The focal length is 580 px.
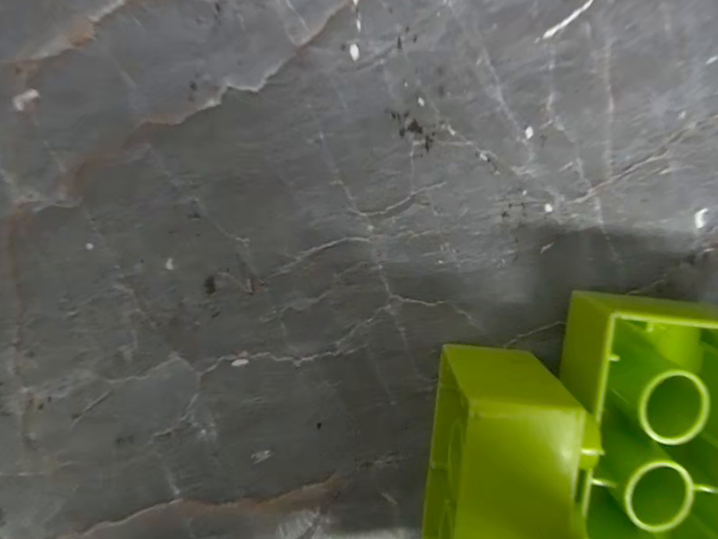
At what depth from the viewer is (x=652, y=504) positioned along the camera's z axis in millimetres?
103

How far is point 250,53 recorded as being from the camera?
111 mm

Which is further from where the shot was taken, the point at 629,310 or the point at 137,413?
the point at 137,413

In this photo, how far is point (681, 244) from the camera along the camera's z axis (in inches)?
4.53

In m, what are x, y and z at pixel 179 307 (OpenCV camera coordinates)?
(-0.034, 0.007, 0.118)

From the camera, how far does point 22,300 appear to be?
11.8cm

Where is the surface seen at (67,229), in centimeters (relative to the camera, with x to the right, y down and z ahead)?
(-5.4, -0.7, 11.6)

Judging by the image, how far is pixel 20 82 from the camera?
0.370 feet

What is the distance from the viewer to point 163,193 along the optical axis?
115mm

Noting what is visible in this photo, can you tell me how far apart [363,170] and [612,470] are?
71 millimetres

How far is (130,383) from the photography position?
12.0 cm

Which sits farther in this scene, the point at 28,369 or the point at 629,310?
the point at 28,369

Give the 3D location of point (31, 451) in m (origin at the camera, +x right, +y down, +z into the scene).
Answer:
(-0.063, 0.034, 0.122)

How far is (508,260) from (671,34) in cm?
5.3

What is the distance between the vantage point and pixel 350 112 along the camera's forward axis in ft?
0.370

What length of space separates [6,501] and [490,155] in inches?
4.56

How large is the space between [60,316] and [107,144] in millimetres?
32

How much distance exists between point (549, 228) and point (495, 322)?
0.070 ft

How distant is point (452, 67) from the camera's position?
4.38 inches

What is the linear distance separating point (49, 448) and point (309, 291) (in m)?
0.059
